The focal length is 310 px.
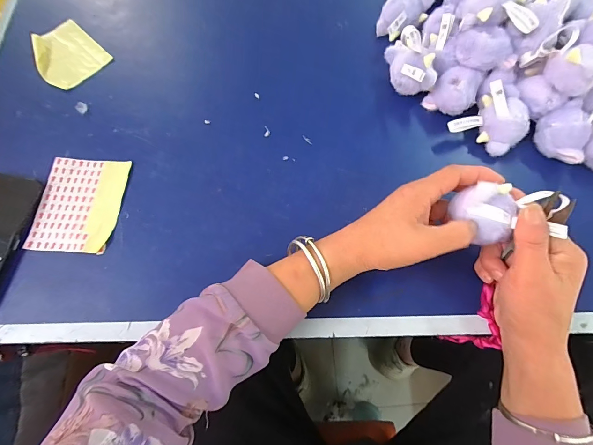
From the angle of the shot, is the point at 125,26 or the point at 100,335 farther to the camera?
the point at 125,26

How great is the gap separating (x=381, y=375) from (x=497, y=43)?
0.73 meters

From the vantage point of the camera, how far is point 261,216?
36.7 cm

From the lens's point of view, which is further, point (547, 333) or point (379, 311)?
point (379, 311)

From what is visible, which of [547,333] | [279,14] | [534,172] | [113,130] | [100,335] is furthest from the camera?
[279,14]

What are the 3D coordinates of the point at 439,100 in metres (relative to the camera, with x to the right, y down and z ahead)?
(0.176, -0.150, 0.385)

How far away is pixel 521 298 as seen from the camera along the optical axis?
0.26 metres

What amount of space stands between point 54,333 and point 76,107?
0.29 m

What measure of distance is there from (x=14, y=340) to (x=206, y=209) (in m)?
0.24

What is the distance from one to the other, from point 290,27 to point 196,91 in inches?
6.73

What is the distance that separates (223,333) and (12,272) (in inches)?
10.92

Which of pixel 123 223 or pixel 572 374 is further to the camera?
pixel 123 223

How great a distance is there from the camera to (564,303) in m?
0.25

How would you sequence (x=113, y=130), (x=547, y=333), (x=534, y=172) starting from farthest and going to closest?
(x=113, y=130)
(x=534, y=172)
(x=547, y=333)

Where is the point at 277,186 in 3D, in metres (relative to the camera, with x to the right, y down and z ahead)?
(-0.024, -0.044, 0.381)

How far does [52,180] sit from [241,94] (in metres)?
0.26

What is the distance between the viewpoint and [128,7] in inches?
19.92

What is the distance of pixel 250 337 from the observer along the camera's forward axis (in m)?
0.27

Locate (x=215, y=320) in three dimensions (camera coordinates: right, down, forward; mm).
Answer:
(-69, 83, 265)

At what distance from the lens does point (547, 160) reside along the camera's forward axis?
0.37 meters

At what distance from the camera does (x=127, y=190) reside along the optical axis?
1.268ft

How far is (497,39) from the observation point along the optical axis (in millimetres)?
343

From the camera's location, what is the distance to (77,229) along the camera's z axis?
37.2 cm
